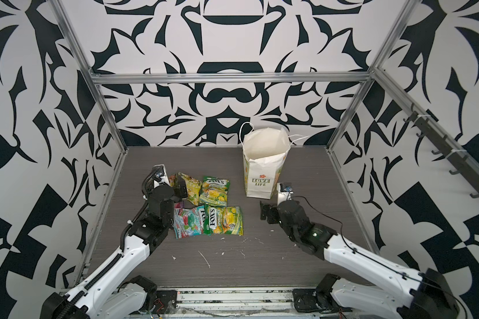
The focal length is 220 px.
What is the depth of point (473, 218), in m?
0.57
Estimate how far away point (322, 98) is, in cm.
105.3
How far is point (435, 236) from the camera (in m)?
0.68
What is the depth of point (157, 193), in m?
0.58
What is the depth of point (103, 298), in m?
0.45
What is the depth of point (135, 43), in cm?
85.6
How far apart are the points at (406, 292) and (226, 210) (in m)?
0.62
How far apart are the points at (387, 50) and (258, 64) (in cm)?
49.5
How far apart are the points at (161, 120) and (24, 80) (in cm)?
57.6
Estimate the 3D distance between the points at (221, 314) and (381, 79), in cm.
105.6
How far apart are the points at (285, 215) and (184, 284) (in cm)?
46.1
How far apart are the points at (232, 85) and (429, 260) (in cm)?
94.8
